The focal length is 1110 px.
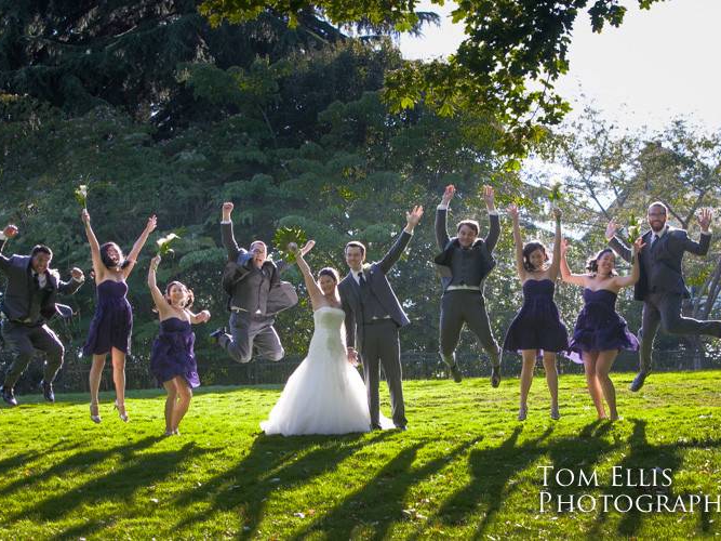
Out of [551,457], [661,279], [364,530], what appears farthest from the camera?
[661,279]

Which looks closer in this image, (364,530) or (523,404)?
(364,530)

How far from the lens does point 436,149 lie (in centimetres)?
3632

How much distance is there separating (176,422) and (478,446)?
167 inches

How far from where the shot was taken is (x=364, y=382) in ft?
48.6

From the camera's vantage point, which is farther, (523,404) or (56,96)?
(56,96)

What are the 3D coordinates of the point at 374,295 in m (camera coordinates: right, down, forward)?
(0.18, 0.33, 14.31)

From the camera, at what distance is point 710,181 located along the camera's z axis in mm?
41858

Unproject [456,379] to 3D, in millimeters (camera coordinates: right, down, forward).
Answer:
(1303, 1471, 15067)

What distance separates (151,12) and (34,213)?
30.2 feet

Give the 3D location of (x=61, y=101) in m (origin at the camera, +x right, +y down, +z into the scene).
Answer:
(-9.82, -5.55, 36.47)

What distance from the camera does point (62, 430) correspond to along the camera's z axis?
16.0m

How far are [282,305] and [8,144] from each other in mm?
19822

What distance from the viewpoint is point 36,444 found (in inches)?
589

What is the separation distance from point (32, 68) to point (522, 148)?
22.6 m

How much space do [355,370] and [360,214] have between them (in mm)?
19751

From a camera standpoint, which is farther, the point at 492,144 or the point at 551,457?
the point at 492,144

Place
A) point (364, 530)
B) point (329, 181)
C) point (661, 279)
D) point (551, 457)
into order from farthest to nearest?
point (329, 181) → point (661, 279) → point (551, 457) → point (364, 530)

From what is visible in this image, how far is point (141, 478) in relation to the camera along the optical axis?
41.1ft

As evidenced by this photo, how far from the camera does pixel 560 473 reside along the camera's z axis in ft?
39.2

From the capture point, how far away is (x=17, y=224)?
32.9m

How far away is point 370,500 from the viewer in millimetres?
11329

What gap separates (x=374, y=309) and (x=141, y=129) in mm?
22271
